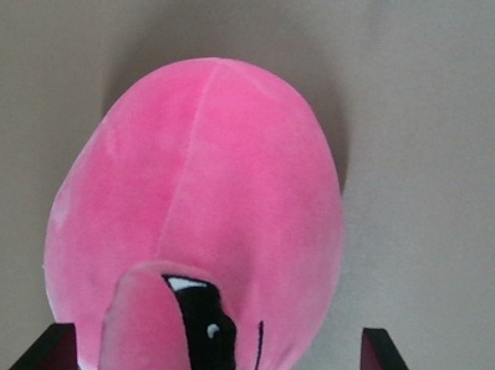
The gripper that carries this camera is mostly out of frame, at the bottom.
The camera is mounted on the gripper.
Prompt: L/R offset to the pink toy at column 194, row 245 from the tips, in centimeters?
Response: Left by 0.8 cm

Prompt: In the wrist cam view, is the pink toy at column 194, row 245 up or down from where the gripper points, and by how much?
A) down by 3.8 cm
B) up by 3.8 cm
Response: B)

